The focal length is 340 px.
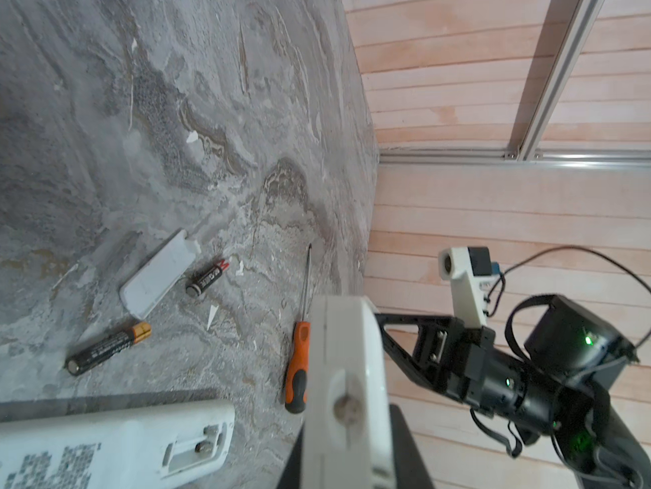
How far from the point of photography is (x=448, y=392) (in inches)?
11.34

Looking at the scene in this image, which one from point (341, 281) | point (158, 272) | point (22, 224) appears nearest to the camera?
point (22, 224)

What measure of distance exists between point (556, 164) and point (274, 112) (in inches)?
30.83

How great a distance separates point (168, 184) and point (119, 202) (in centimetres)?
3.7

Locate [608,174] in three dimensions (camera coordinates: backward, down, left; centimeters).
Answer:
(-76.8, -15.9, -69.4)

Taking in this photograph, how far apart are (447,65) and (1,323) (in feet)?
2.369

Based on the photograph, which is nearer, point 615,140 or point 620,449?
point 620,449

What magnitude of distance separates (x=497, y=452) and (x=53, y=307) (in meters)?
0.826

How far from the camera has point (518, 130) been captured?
2.540 feet

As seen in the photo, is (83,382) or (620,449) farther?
(620,449)

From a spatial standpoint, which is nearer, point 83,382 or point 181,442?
point 83,382

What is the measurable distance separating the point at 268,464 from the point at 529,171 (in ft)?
2.751

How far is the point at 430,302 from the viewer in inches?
32.53

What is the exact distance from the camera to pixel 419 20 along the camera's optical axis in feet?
1.881

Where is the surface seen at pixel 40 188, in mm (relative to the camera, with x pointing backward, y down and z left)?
(-165, -24, 130)

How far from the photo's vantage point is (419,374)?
0.309m

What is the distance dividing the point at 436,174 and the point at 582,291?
43.5cm

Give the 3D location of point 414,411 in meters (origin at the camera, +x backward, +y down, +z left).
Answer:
(-0.774, 0.358, -0.207)

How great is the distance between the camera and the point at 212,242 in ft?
0.920

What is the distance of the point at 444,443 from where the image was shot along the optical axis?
74.1cm

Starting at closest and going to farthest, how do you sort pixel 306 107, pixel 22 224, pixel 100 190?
pixel 22 224
pixel 100 190
pixel 306 107

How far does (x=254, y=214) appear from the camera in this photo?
0.334 meters

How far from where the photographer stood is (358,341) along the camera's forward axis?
0.253ft
